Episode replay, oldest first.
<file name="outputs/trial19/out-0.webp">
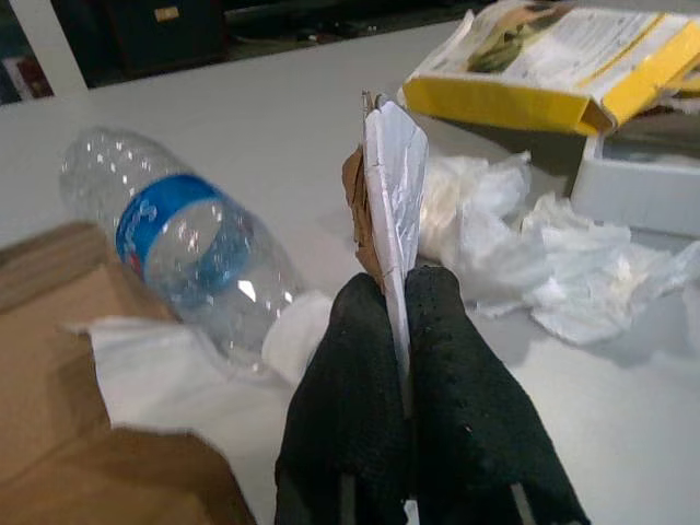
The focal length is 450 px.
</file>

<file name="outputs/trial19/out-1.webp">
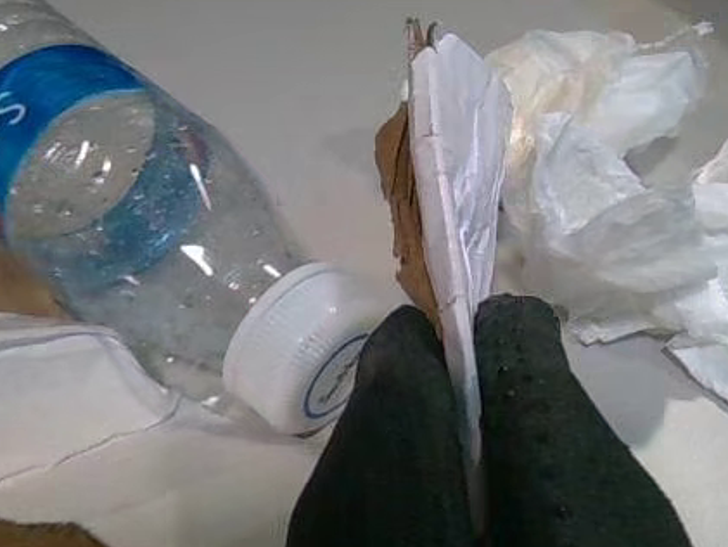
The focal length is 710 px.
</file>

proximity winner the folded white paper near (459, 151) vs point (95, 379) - the folded white paper near (459, 151)
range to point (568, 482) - 2.4 inches
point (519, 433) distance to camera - 2.6 inches
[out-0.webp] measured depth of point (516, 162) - 8.1 inches
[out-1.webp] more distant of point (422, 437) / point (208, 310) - point (208, 310)
